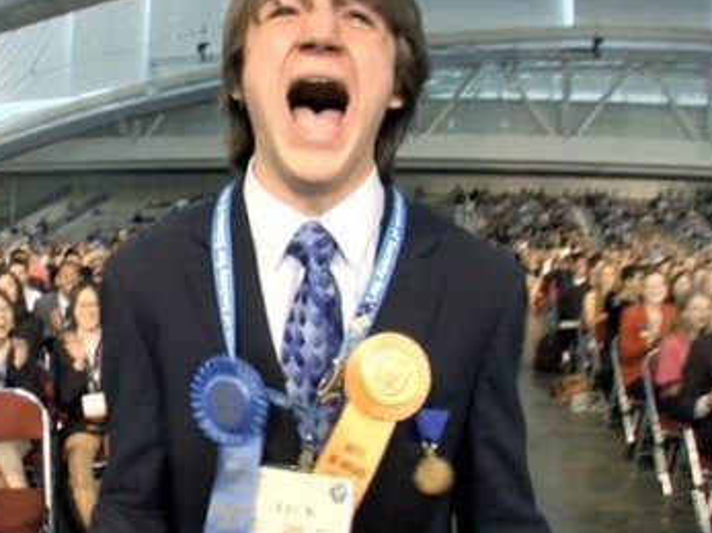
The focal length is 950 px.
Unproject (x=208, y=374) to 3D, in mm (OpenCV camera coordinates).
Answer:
(-174, 127, 1103)

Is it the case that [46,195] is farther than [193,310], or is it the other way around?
[46,195]

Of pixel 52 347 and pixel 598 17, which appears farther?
pixel 598 17

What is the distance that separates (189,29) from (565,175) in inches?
584

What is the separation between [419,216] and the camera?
1.28 meters

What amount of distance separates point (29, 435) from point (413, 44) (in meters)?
3.95

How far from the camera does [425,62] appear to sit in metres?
1.31

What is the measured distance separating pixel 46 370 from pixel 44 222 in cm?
3342

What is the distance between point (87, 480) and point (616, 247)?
71.3 ft

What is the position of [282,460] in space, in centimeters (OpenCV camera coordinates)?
(-9, 24, 114)

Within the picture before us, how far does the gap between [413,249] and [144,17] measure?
3162cm

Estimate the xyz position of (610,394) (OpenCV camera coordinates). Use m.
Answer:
(2.40, 1.22, 9.19)

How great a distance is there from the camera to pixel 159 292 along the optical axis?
118cm

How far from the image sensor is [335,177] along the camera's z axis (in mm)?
1170

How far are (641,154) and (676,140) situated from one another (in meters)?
1.35

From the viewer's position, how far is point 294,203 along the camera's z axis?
3.98ft

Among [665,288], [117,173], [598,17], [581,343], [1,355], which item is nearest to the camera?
[1,355]

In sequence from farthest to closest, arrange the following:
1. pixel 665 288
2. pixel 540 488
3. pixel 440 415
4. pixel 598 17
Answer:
pixel 598 17
pixel 665 288
pixel 540 488
pixel 440 415

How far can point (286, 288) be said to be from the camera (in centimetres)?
120

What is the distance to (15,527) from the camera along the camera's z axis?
4057 millimetres

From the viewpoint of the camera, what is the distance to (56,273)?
10.9 meters

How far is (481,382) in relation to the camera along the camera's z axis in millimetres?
1187

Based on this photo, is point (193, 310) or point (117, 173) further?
point (117, 173)
